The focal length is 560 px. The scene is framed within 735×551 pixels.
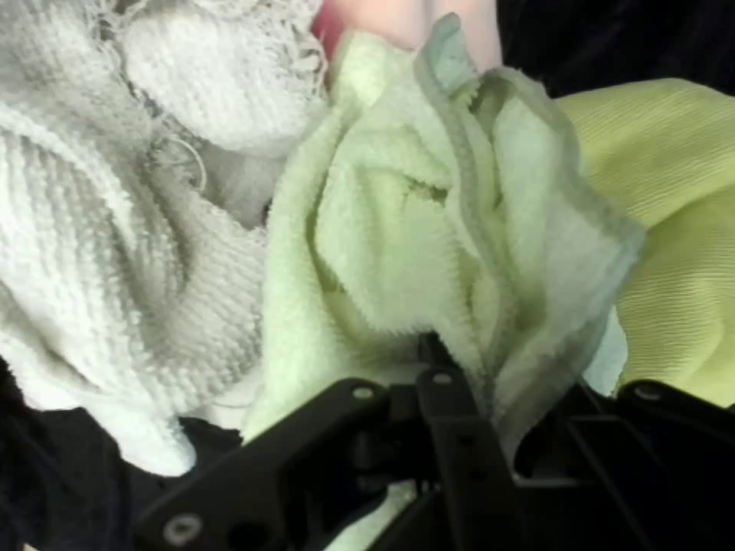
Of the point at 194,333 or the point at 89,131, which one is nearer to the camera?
the point at 89,131

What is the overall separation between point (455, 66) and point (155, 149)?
10.7cm

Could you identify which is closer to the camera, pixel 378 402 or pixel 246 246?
pixel 378 402

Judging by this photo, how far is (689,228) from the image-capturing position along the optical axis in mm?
246

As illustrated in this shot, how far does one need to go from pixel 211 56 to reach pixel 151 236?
0.063 m

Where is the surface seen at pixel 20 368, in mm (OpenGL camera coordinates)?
(-118, -32, -191)

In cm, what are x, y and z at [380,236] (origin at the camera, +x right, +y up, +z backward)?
(0.3, 1.1, -15.3)

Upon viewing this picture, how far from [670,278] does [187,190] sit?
0.203 metres

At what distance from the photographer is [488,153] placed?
151mm

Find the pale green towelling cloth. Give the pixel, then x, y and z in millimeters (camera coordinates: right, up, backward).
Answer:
(401, 245), at (9, 8, -151)

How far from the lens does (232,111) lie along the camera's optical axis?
0.194 m

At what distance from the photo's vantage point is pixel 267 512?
0.087m

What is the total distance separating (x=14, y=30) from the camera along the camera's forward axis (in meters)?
0.172

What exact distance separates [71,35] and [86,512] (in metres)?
0.315

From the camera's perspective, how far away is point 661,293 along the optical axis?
24.5 centimetres

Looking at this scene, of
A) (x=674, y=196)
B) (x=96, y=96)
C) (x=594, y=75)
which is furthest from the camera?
(x=594, y=75)

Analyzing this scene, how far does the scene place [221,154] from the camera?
0.212m

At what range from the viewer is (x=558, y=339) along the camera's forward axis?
0.127 meters
